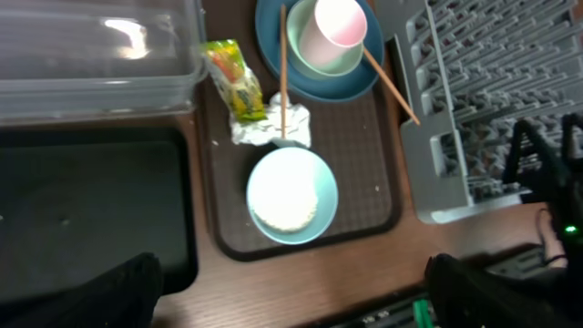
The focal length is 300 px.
Along the gripper's forward direction, how far do the fingertips have left to the small pale blue bowl at 290,158?
Options: 28cm | 41cm
28cm
Is the dark blue plate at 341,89 on the gripper's right or left side?
Options: left | right
right
How much further along its pointing direction must the tool tip go to reach the level of the dark blue plate?
Options: 37cm | 73cm | 143cm
37cm
